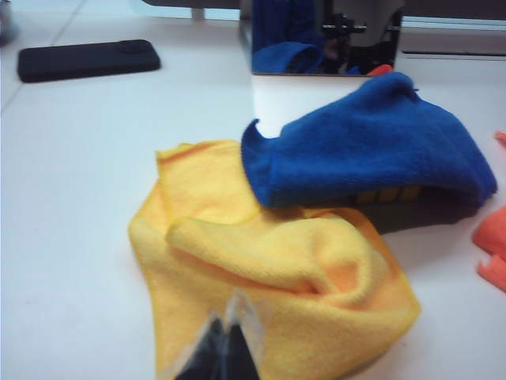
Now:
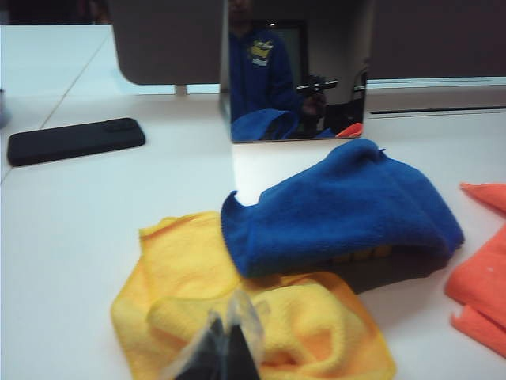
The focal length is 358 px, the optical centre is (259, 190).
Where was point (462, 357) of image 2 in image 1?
[484, 303]
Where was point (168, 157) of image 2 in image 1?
[185, 84]
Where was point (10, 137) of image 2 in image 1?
[20, 52]
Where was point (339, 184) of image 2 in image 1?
[373, 117]
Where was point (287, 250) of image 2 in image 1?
[313, 181]
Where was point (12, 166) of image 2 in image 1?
[22, 82]
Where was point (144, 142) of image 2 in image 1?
[159, 67]
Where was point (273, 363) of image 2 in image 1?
[294, 290]
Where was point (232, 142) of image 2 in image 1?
[253, 73]
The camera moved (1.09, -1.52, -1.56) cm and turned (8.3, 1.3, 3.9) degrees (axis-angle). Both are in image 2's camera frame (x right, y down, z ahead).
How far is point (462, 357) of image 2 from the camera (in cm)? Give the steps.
Same point in image 1: (484, 303)
Lens distortion: small
Corrected for the turn = (484, 303) rotated by (-8.3, -1.3, -3.9) degrees = (494, 345)
Parallax in x = 494 - 462 = 32 px
Pixels from centre = 494 - 259 = 235 px
Depth = (focal length * move right - pixels from centre * move ahead) / parallax = (358 * 1.09 - 235 * (-1.56)) / 32 = (390.22 - (-366.6)) / 32 = 756.82 / 32 = 23.7 cm
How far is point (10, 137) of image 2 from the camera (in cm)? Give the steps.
Same point in image 1: (20, 52)
Lens distortion: small
Corrected for the turn = (20, 52) rotated by (-8.3, -1.3, -3.9) degrees = (11, 123)
Parallax in y = 123 - 137 = -14 px
Pixels from centre = 123 - 190 = -67 px
Depth = (focal length * move down - pixels from centre * move ahead) / parallax = (358 * (-1.52) - (-67) * (-1.56)) / (-14) = (-544.16 - 104.52) / (-14) = -648.68 / (-14) = 46.3 cm
